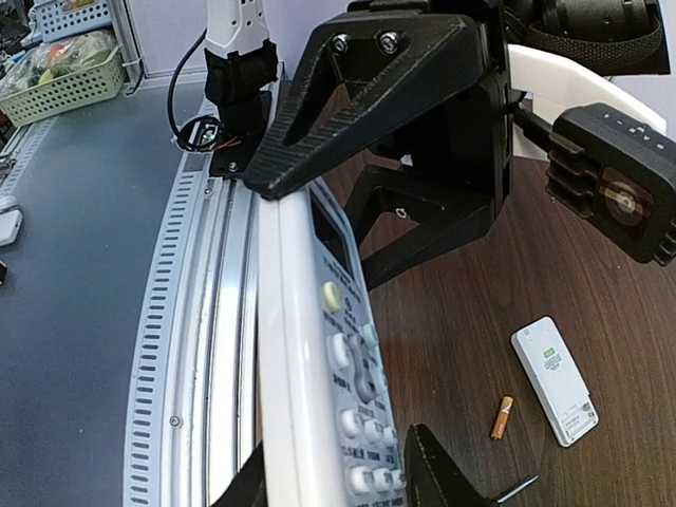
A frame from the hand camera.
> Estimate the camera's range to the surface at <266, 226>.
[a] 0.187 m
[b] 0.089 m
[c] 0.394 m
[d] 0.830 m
[b] 0.089 m
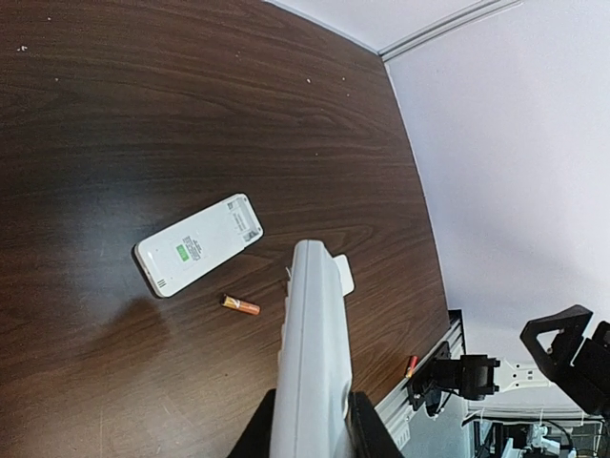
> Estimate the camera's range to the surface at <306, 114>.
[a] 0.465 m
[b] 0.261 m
[a] 0.465 m
